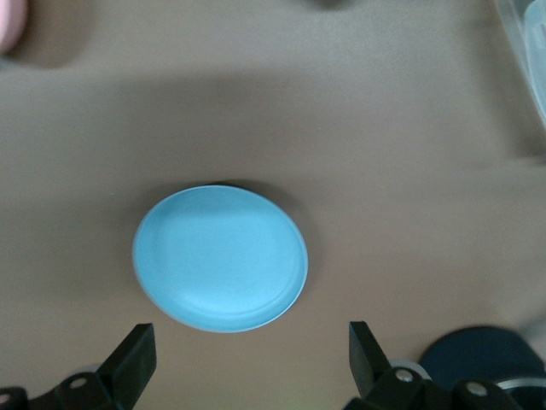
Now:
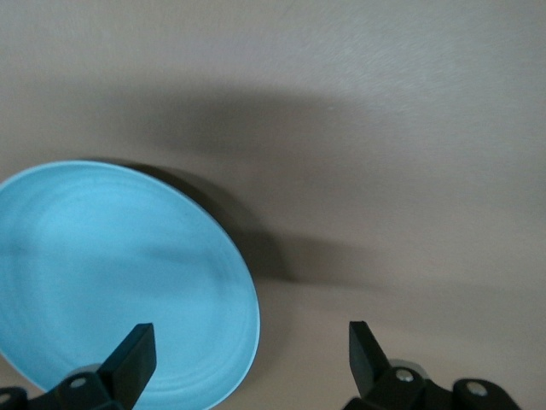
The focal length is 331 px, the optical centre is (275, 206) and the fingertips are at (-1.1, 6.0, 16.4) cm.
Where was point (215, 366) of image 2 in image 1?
[287, 282]
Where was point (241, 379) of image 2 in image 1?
[301, 289]
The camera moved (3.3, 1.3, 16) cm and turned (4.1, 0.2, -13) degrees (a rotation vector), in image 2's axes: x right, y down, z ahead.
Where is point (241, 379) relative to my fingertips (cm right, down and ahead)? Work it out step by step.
In image 1: (301, 289)
Lens distortion: small
With the camera's turn undone = (301, 289) rotated by (-4.1, -0.2, 13) degrees = (278, 318)
Parallax in y = 318 − 379 = -61 px
Pixels from centre = 318 − 206 = 112 px
Depth = (focal length × move down − pixels from centre × move ahead) / parallax = (331 × 1.3 − 112 × 16) / (-61) = (430.3 − 1792) / (-61) = -1361.7 / (-61) = 22.3 cm
Right of the camera = (x − centre x) × depth / focal length = (241 − 275) × 22.3 / 331 = -2.3 cm
Down from the camera = (y − centre y) × depth / focal length = (379 − 206) × 22.3 / 331 = 11.7 cm
Offset = (right, down, depth) − fingertips = (-2.3, 11.7, 22.3) − (-1.1, 6.0, 16.4) = (-1.2, 5.7, 5.9) cm
Would closing now pinch that exact spot? no
